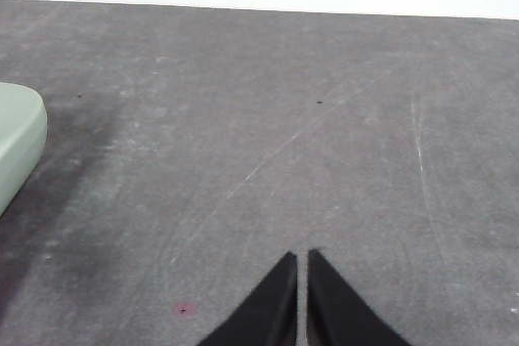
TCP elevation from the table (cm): 12
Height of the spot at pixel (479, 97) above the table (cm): 0
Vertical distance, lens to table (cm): 21
